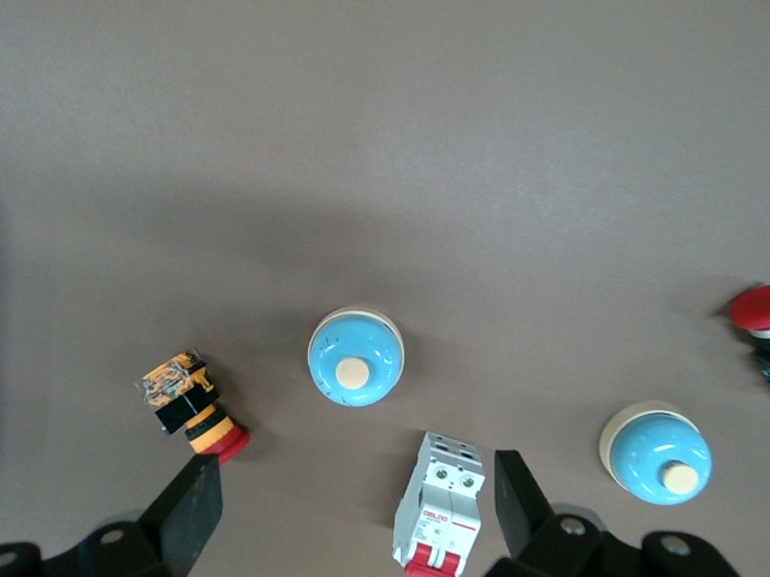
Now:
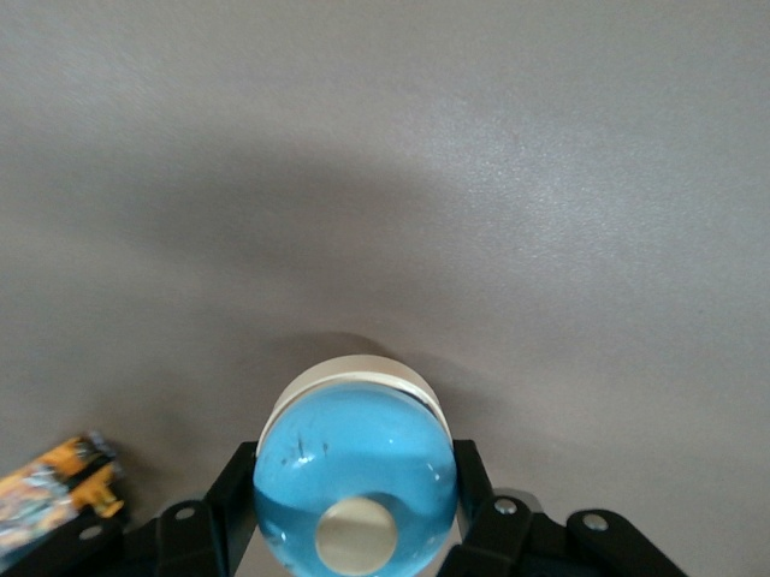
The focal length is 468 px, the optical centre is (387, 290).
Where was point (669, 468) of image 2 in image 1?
[524, 347]
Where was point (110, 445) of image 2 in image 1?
[202, 357]
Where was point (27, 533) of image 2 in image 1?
[169, 397]
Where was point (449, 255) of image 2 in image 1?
[385, 233]
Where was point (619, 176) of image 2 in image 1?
[472, 183]
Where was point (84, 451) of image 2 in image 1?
[191, 359]
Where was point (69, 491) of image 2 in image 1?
[189, 374]
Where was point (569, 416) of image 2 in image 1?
[462, 320]
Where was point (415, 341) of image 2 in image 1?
[371, 283]
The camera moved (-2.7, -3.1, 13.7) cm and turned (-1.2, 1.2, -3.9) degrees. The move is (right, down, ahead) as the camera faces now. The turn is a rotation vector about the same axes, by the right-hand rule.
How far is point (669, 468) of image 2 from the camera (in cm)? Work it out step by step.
Match in image 1: (524, 347)
Lens distortion: small
Corrected for the turn = (524, 347) rotated by (1.2, -1.2, 3.9) degrees = (509, 346)
Parallax in x = 509 - 669 = -160 px
Pixels from centre = 509 - 387 = 122 px
Depth = (focal length × move right - pixels from centre × move ahead) / parallax = (468 × (-2.7) - 122 × 13.7) / (-160) = (-1263.6 - 1671.4) / (-160) = -2935 / (-160) = 18.3 cm
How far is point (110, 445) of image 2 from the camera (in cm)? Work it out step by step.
Match in image 1: (202, 357)
Lens distortion: small
Corrected for the turn = (202, 357) rotated by (1.2, -1.2, 3.9) degrees = (187, 334)
Parallax in y = 334 - 445 = -111 px
Pixels from centre = 334 - 290 = 44 px
Depth = (focal length × move down - pixels from centre × move ahead) / parallax = (468 × (-3.1) - 44 × 13.7) / (-111) = (-1450.8 - 602.8) / (-111) = -2053.6 / (-111) = 18.5 cm
